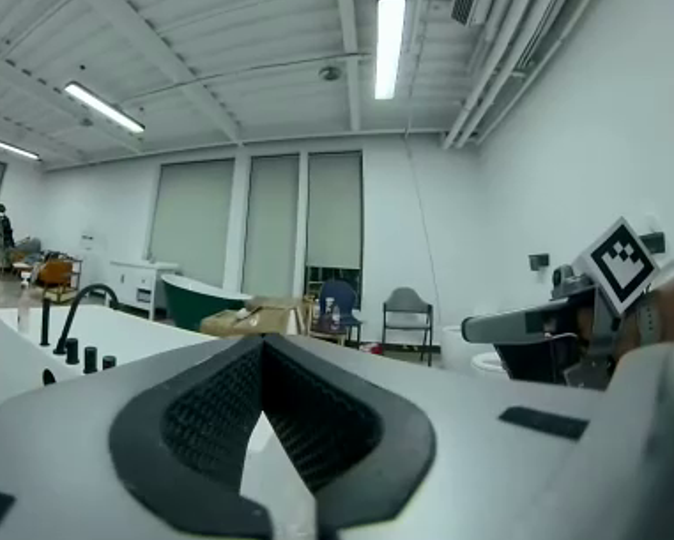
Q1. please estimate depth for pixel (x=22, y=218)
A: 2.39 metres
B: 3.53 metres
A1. B

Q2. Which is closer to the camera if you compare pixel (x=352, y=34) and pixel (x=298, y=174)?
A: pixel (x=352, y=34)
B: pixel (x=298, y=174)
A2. A

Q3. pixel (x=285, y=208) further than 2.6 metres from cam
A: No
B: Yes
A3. B

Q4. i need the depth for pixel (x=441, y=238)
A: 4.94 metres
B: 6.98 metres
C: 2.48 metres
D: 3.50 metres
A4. D

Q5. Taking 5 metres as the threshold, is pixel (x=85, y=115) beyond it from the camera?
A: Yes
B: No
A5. B

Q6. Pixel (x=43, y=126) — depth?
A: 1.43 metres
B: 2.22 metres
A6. B

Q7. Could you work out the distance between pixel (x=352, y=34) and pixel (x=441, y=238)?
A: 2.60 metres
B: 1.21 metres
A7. A

